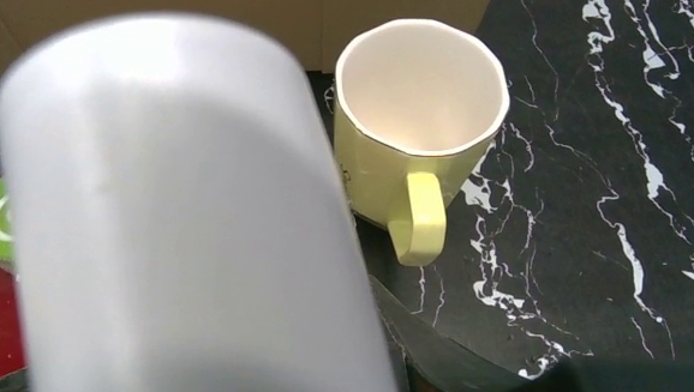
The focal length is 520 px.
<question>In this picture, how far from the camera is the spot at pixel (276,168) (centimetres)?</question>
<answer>About 8.7 centimetres</answer>
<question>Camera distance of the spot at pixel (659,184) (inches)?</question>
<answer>About 14.6 inches</answer>
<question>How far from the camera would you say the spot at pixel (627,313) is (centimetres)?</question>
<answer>About 32.6 centimetres</answer>
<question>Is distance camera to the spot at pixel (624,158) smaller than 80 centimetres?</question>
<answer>Yes</answer>
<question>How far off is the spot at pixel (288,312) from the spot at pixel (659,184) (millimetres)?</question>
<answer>About 368 millimetres</answer>
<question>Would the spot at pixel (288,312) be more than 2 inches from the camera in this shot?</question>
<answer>Yes</answer>
